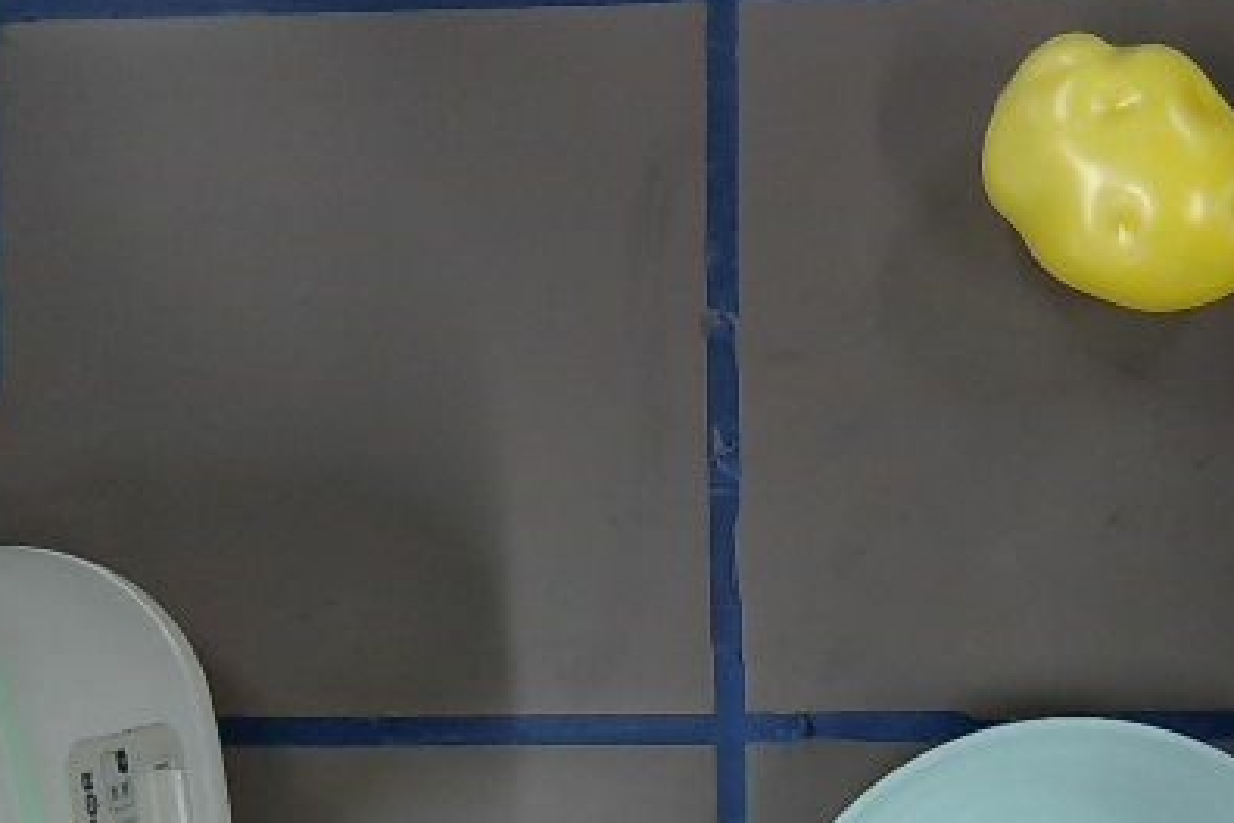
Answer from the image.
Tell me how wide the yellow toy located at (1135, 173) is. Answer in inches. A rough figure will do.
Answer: 4 inches
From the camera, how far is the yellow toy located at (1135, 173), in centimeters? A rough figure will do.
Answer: 42 centimeters
